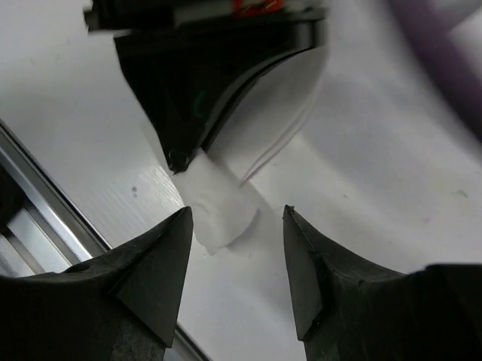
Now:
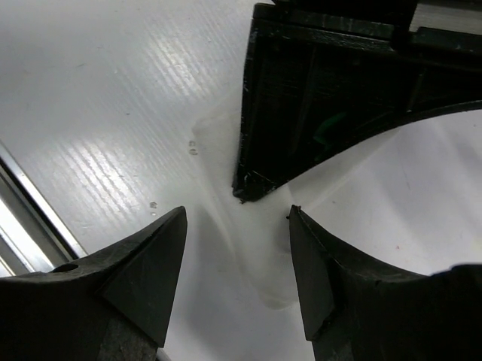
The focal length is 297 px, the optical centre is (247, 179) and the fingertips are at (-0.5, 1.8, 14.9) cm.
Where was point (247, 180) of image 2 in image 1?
[171, 156]
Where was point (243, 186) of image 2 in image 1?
[171, 161]
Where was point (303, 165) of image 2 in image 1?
[196, 135]
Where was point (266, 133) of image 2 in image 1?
[162, 120]
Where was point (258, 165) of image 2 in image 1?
[173, 143]
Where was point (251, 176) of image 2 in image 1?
[172, 153]
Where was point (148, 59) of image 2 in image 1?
[117, 91]
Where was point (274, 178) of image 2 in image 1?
[186, 150]
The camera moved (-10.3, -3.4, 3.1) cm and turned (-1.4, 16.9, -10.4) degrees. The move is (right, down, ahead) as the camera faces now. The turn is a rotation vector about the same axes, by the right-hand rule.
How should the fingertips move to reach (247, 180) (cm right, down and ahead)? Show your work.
Match in image 1: (171, 156)
Lens distortion: small
With the camera's turn undone = (171, 156) rotated by (1.4, -16.9, 10.4) degrees = (74, 121)
Disparity in x = 74 − 247 = -173 px
Pixels from centre = 74 − 247 = -173 px
Depth = (focal length × move right − pixels from centre × move ahead) / disparity = (297 × (-10.3) − (-173) × 3.1) / (-173) = (-3059.1 − (-536.3)) / (-173) = -2522.8 / (-173) = 14.6 cm
Right of the camera = (x − centre x) × depth / focal length = (247 − 247) × 14.6 / 297 = 0.0 cm
Down from the camera = (y − centre y) × depth / focal length = (180 − 179) × 14.6 / 297 = 0.0 cm
Offset = (right, down, depth) − fingertips = (0.0, 0.0, 14.6) − (-0.5, 1.8, 14.9) = (0.5, -1.8, -0.3) cm
Is that point where the fingertips would close? maybe
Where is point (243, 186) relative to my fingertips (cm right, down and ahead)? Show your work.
Match in image 1: (171, 161)
Lens distortion: small
With the camera's turn undone = (171, 161) rotated by (1.4, -16.9, 10.4) degrees = (73, 127)
Disparity in x = 73 − 243 = -170 px
Pixels from centre = 73 − 247 = -174 px
Depth = (focal length × move right − pixels from centre × move ahead) / disparity = (297 × (-10.3) − (-174) × 3.1) / (-170) = (-3059.1 − (-539.4)) / (-170) = -2519.7 / (-170) = 14.8 cm
Right of the camera = (x − centre x) × depth / focal length = (243 − 247) × 14.8 / 297 = -0.2 cm
Down from the camera = (y − centre y) × depth / focal length = (186 − 179) × 14.8 / 297 = 0.3 cm
Offset = (right, down, depth) − fingertips = (-0.2, 0.3, 14.8) − (-0.5, 1.8, 14.9) = (0.3, -1.5, -0.1) cm
Is that point where the fingertips would close? maybe
